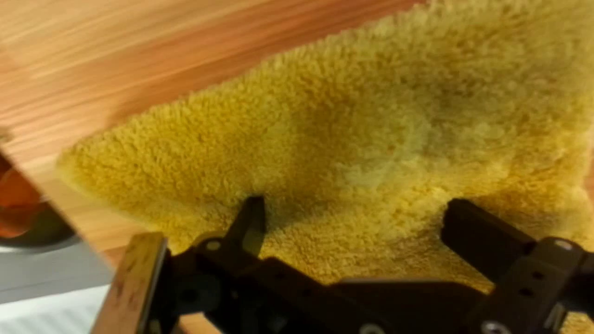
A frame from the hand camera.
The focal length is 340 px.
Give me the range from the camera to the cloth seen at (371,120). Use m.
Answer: Looks like 0.129 m.
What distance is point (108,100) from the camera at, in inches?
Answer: 5.4 in, roughly.
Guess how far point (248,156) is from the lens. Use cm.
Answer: Around 14.2 cm.
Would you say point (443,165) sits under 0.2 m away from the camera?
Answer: Yes
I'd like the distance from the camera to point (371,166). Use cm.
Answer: Roughly 13.7 cm.
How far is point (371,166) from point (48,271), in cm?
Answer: Best guess: 22.1 cm.
